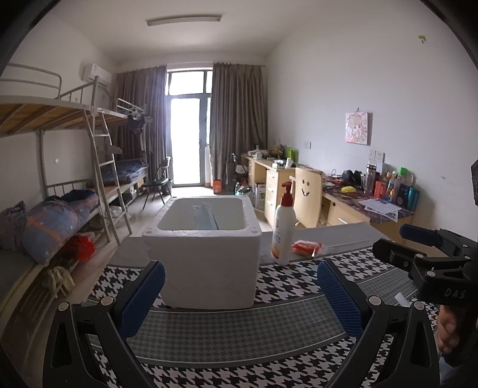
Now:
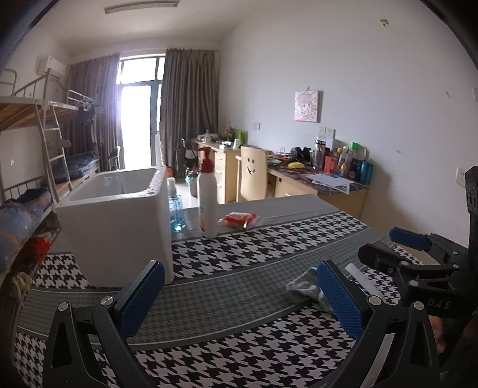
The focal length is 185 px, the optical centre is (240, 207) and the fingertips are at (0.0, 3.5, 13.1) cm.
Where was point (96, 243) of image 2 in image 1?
[186, 272]
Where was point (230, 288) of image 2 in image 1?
[303, 312]
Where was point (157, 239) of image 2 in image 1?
[252, 271]
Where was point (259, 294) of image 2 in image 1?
[327, 318]
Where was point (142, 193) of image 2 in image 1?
[244, 231]
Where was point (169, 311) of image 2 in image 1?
[251, 333]
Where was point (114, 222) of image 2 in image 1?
[213, 256]
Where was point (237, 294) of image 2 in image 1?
[309, 317]
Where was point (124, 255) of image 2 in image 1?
[215, 283]
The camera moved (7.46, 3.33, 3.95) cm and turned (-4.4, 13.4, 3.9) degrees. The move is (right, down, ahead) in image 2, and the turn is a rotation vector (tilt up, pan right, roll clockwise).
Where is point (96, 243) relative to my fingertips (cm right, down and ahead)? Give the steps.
In image 1: (186, 272)
Lens distortion: too large to triangulate
Depth ~ 20.1 cm
Right of the camera ~ -20.6 cm
Down from the camera ~ 5.1 cm
Offset = (right, down, depth) - fingertips = (-20.6, 5.1, 20.1) - (0.0, 3.5, 13.1) = (-20.6, 1.6, 7.0) cm
Between the fingers? no
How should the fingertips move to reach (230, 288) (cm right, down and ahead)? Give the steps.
In image 1: (303, 312)
Lens distortion: too large to triangulate
Depth ~ 28.1 cm
Right of the camera ~ -1.6 cm
Down from the camera ~ 13.2 cm
Offset = (right, down, depth) - fingertips = (-1.6, 13.2, 28.1) - (0.0, 3.5, 13.1) = (-1.6, 9.7, 15.0) cm
Between the fingers? no
